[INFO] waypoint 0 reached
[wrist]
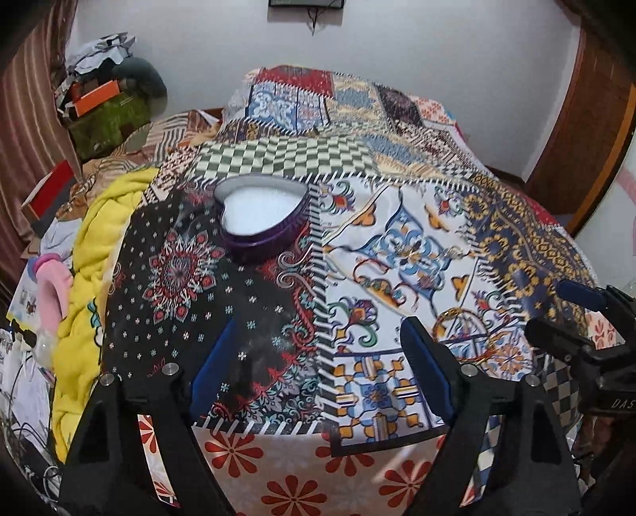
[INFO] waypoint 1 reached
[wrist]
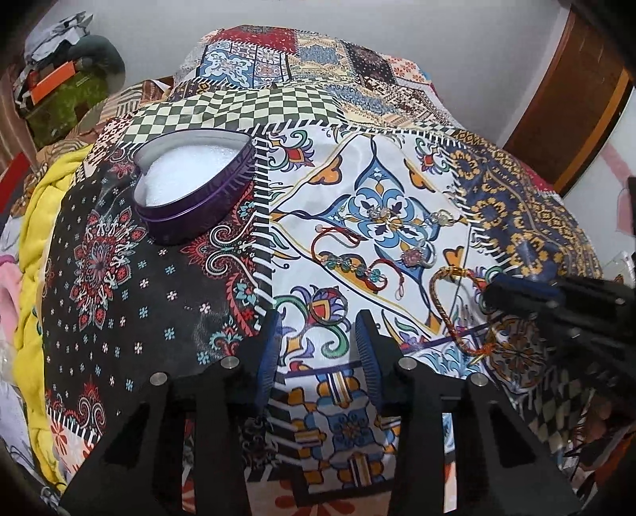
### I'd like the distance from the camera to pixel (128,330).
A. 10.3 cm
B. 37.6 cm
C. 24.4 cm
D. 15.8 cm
A.

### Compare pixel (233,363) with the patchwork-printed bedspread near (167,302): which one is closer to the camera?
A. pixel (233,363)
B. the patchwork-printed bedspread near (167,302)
A.

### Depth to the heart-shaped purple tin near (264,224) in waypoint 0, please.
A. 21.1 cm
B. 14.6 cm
A.

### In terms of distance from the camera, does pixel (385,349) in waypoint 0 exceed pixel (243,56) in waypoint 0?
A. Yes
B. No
B.

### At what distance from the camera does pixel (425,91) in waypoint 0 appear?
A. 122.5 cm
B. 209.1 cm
A.

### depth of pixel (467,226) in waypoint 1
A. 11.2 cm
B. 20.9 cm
B.

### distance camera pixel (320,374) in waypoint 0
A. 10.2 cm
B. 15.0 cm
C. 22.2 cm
B.

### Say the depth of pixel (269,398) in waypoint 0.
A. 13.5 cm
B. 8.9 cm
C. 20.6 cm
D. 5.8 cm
A.

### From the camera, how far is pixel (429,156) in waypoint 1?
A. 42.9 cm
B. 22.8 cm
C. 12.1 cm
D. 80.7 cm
B.

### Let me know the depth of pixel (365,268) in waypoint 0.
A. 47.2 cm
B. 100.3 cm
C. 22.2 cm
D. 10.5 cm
C.

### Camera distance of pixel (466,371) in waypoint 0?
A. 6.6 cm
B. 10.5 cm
A.

